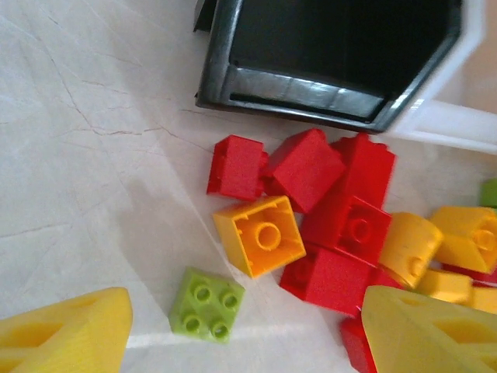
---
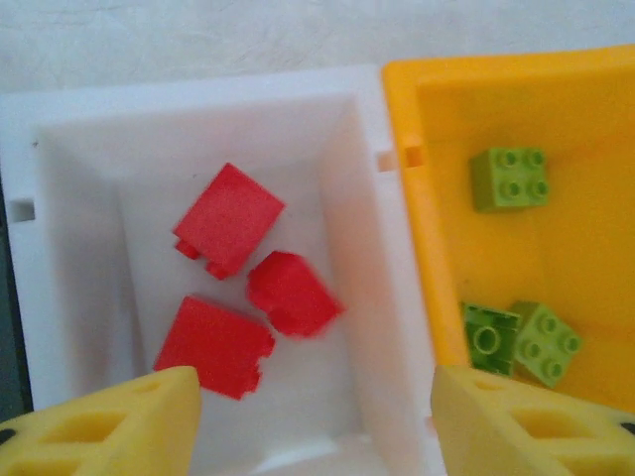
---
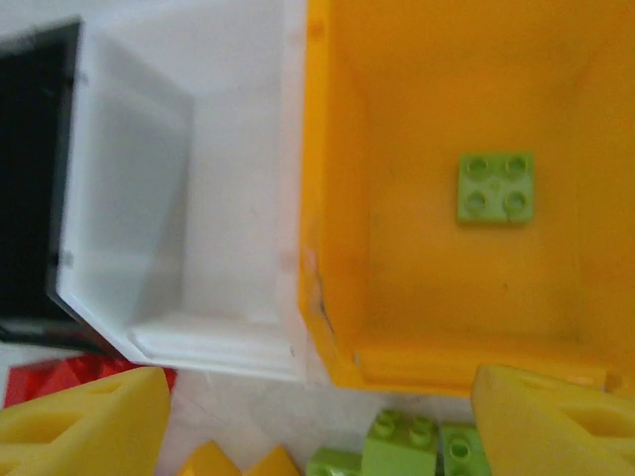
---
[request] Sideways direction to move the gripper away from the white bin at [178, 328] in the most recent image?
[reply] right
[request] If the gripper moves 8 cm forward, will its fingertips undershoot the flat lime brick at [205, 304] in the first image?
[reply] no
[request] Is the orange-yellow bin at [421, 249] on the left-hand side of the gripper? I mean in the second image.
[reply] no
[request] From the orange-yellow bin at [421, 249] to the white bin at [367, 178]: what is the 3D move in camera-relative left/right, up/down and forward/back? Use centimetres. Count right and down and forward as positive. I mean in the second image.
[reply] (-1.7, -2.4, 0.6)
